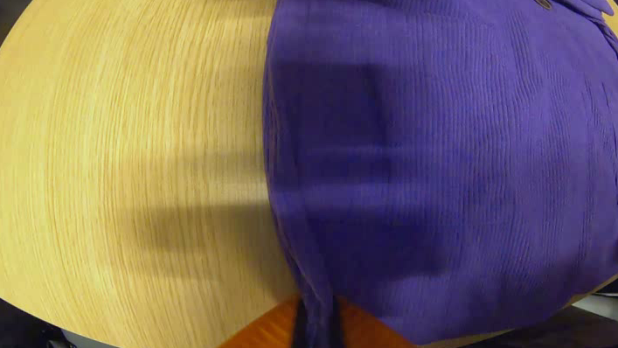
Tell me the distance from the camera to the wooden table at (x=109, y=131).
Approximately 14.0 cm
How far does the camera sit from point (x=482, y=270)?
Approximately 13.1 cm
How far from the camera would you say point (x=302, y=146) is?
Approximately 13.5 cm
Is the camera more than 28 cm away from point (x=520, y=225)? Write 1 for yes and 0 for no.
0
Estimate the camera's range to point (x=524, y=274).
Approximately 12.8 cm
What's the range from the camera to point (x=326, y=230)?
Approximately 13.3 cm
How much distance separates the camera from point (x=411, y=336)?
Approximately 13.0 cm
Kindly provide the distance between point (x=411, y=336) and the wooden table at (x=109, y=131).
Approximately 23.0 cm
